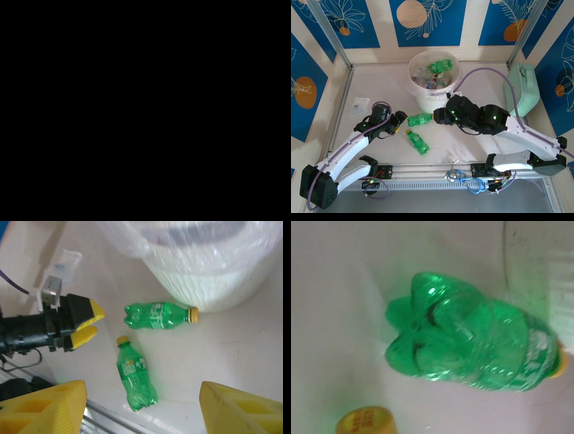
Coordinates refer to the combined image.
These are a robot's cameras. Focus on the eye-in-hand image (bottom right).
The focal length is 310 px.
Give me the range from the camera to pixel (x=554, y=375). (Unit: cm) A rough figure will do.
Roughly 25 cm from the viewpoint.
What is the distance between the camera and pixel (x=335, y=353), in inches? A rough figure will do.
About 7 in from the camera.
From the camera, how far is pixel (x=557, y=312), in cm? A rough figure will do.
The camera is 22 cm from pixel (x=557, y=312).
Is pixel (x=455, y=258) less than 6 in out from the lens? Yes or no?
No.
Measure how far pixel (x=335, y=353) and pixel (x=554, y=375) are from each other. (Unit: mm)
Around 174 mm.
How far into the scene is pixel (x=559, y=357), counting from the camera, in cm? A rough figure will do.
Pixel (x=559, y=357) sits about 24 cm away.
